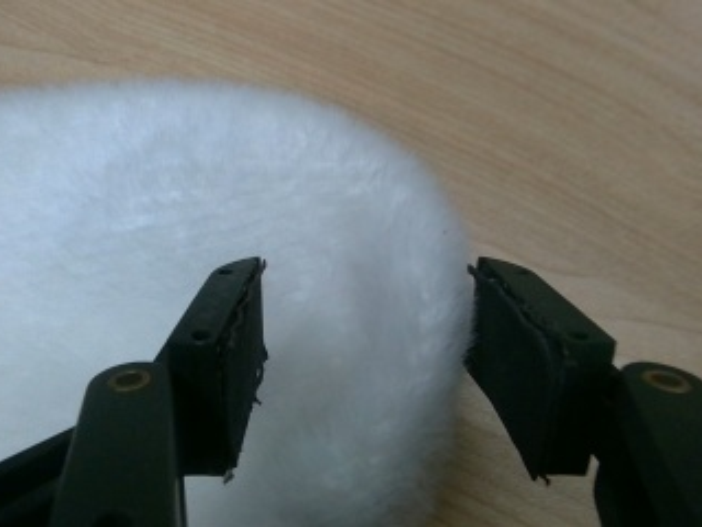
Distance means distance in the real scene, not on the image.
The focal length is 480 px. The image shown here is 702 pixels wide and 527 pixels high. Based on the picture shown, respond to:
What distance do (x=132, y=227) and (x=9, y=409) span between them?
70 millimetres

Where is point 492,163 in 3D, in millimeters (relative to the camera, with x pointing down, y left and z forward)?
(-37, -52, 177)

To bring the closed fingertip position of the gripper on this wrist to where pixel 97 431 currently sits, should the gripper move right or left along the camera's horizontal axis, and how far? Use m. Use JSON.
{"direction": "left", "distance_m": 0.034}

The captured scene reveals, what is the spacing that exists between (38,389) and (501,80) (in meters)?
0.197

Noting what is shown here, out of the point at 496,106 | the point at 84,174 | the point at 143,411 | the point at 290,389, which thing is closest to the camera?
the point at 143,411

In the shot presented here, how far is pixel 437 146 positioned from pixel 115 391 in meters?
0.145

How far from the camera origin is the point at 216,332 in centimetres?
7.3

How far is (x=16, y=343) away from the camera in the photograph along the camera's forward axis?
153 mm

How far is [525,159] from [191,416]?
0.151 m

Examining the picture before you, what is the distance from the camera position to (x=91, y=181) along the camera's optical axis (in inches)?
6.28

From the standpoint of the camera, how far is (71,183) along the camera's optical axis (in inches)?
6.27

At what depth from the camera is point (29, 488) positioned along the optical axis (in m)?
0.060

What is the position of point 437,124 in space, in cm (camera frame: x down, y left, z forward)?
(-5.2, -3.2, 18.0)

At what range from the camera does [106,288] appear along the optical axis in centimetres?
15.8

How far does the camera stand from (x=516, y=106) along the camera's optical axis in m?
0.182

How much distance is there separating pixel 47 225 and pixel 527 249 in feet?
0.546

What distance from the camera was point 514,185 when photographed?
0.175 metres

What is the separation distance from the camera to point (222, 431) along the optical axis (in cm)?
7.3

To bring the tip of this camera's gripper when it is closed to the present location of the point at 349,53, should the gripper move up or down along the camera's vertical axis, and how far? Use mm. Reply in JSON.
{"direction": "up", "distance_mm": 88}

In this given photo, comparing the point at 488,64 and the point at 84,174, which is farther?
the point at 488,64

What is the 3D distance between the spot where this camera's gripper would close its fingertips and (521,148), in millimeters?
101

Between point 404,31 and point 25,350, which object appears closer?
point 25,350

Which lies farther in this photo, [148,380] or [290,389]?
[290,389]

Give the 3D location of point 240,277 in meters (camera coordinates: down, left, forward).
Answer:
(0.003, 0.022, 0.094)

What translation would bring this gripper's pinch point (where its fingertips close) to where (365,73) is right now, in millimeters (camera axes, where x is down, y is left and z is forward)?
(-80, -2, 71)

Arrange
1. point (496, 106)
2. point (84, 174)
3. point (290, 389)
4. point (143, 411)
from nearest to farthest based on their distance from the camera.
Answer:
point (143, 411) < point (290, 389) < point (84, 174) < point (496, 106)
